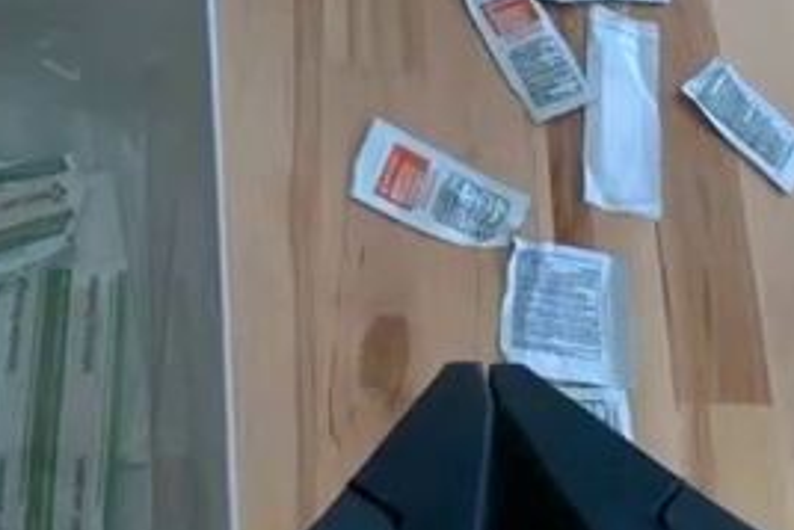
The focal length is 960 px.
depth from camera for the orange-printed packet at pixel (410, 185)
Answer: It's roughly 13.2 in from the lens.
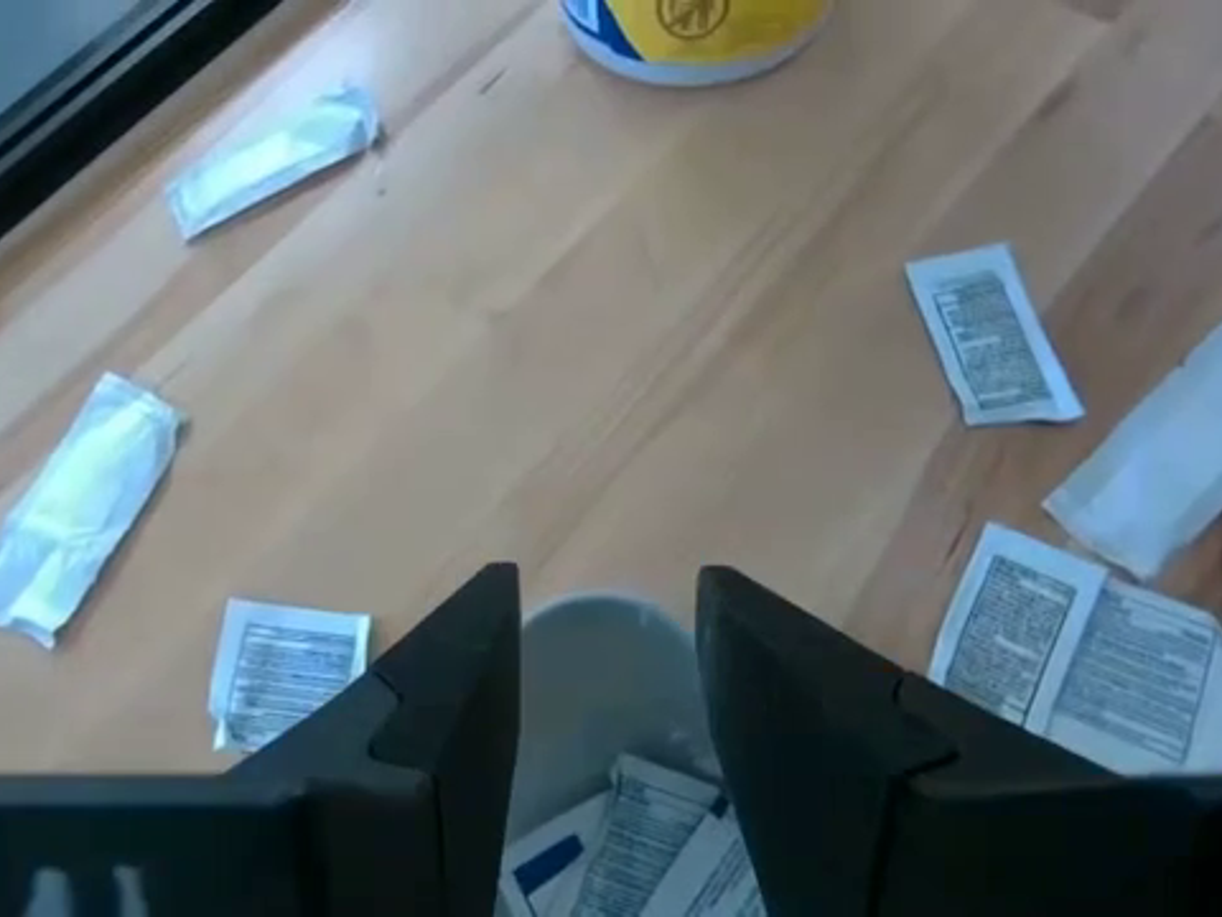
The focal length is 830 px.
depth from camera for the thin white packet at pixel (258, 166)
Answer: It's roughly 12.4 in from the lens.
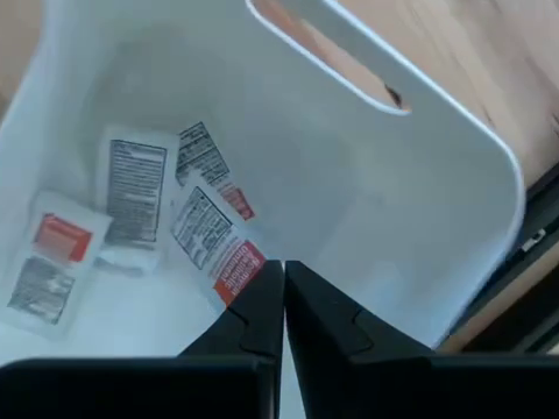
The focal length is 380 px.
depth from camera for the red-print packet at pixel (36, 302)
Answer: It's roughly 6.8 in from the lens.
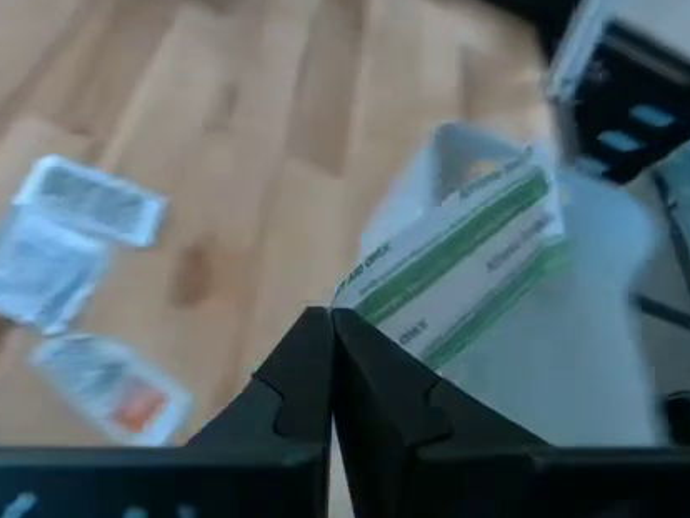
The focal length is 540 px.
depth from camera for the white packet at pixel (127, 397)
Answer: It's roughly 8.8 in from the lens.
